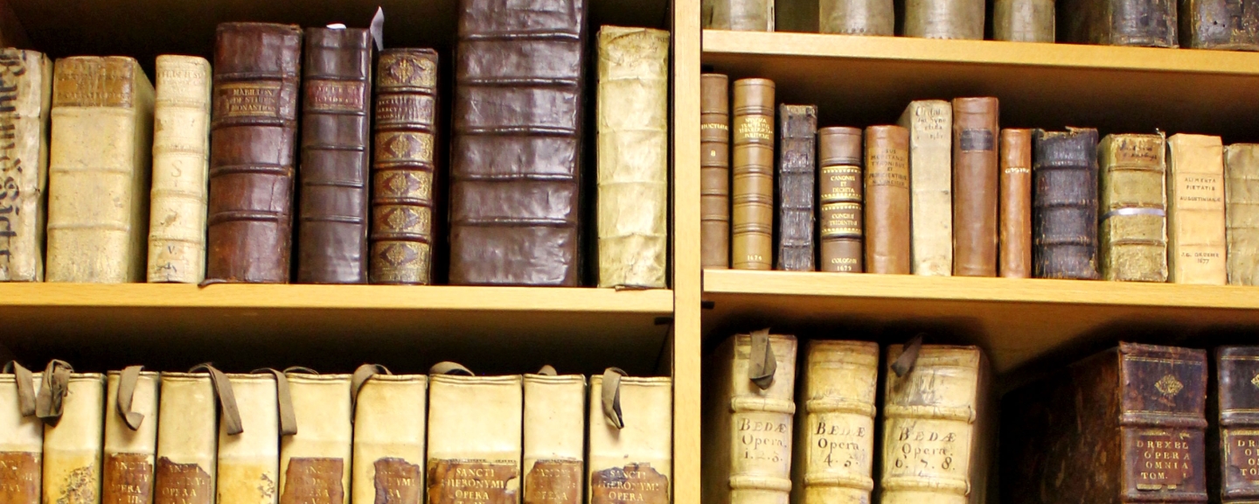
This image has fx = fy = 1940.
What is the real-world size of the leather-bound book at pixel (632, 157) at its longest? approximately 1.2 ft
Check the length of the large dark leather volume at pixel (253, 151). approximately 1.1 ft
width of the large dark leather volume at pixel (253, 151)? approximately 0.4 ft
Width of the leather-bound book at pixel (632, 157) please. approximately 0.3 ft
So how far is the leather-bound book at pixel (632, 157) from the large dark leather volume at pixel (253, 151)? approximately 1.7 ft
